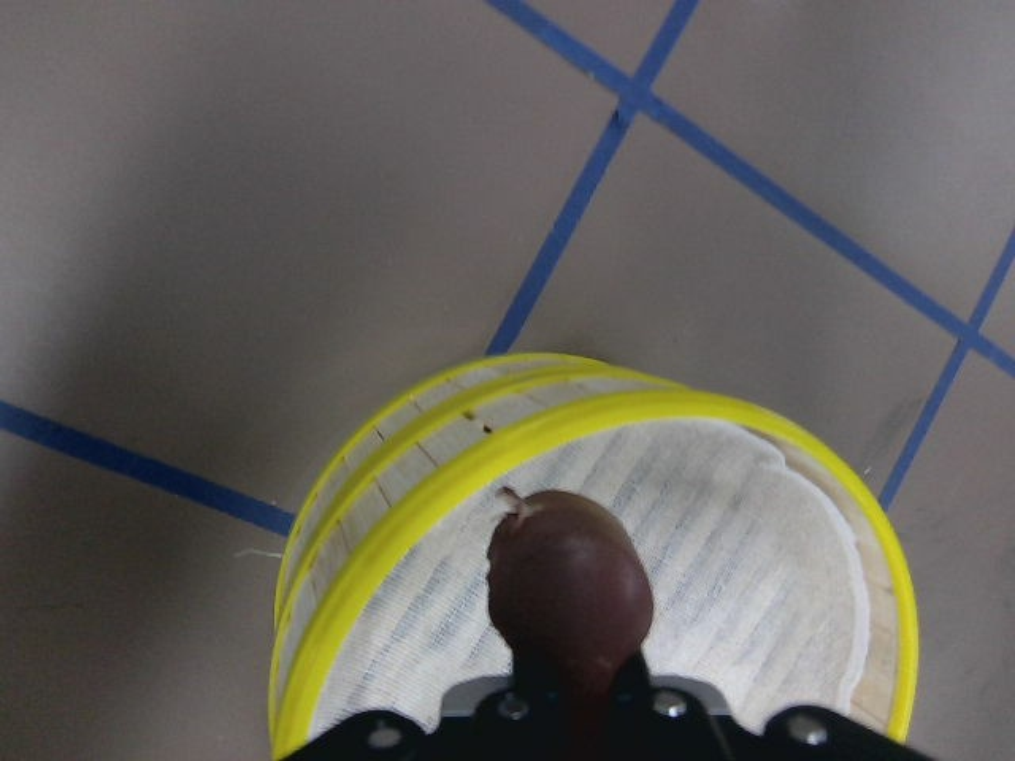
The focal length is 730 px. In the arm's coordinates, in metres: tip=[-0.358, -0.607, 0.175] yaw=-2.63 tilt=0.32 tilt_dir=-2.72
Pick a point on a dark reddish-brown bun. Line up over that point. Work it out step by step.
Dark reddish-brown bun: pixel (568, 577)
Going straight down, the gripper lands at: (469, 529)
Error right in the picture ~ -0.012 m (as if seen from straight overhead; perspective puts the point's pixel right of the landing spot)
Error up in the picture ~ 0.028 m (as if seen from straight overhead; perspective puts the point's pixel below the landing spot)
Picture right, in the arm's axes = (cos(yaw), sin(yaw)) = (cos(-2.63), sin(-2.63)) = (-0.872, -0.490)
Picture up, in the arm's axes = (-sin(yaw), cos(yaw)) = (0.490, -0.872)
Move = error right * picture right + error up * picture up = -0.012 * (-0.872, -0.490) + 0.028 * (0.490, -0.872) = (0.024, -0.019) m
Goal = tip + move = (-0.358, -0.607) + (0.024, -0.019) = (-0.334, -0.626) m
Length of the move = sqrt(0.024**2 + (-0.019)**2) = 0.031 m
Lined up already (within 0.02 m)? 0.031 >= 0.02, so no
